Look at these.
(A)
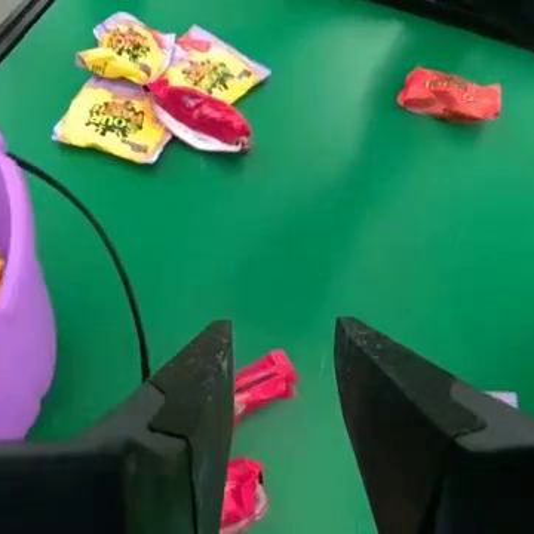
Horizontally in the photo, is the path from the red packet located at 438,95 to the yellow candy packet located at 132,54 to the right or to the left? Left
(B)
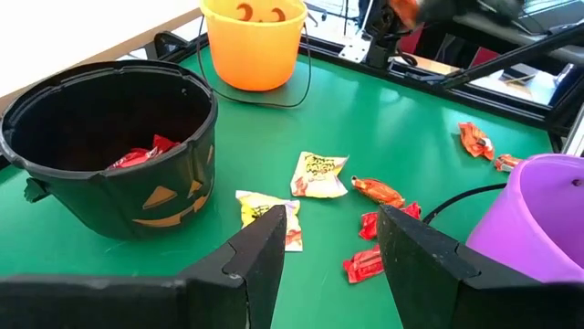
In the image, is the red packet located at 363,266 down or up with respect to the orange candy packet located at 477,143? Down
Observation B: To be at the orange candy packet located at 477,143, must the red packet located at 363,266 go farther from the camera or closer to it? Farther
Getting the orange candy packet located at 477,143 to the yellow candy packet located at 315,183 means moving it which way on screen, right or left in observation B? Left
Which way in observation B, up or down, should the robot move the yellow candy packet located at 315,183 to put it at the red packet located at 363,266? Down
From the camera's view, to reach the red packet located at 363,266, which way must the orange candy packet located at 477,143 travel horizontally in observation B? Left
